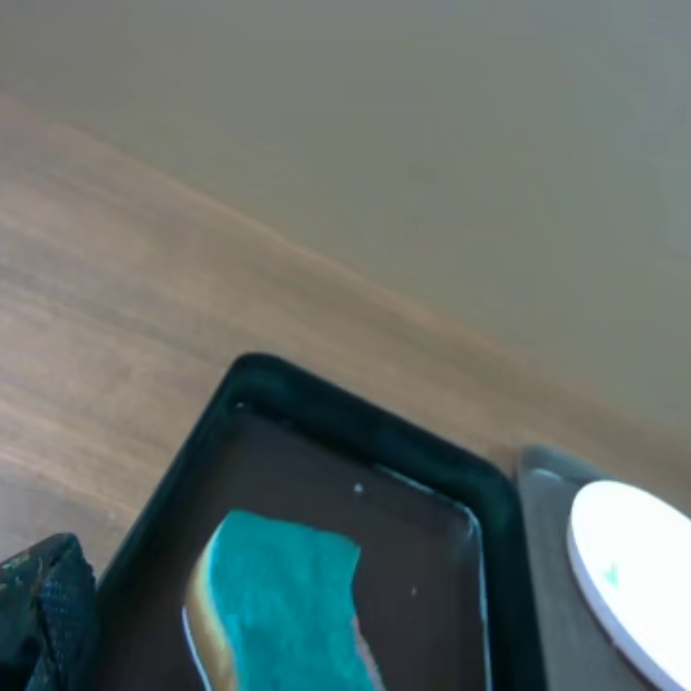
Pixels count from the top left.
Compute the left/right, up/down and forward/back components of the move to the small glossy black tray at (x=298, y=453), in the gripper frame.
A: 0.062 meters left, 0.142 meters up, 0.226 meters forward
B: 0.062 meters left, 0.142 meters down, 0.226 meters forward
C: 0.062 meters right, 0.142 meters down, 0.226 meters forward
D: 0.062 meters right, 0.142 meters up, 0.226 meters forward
B
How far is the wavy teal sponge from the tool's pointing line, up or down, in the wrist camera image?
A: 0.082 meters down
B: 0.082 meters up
A
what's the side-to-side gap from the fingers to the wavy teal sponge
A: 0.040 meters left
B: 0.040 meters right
A
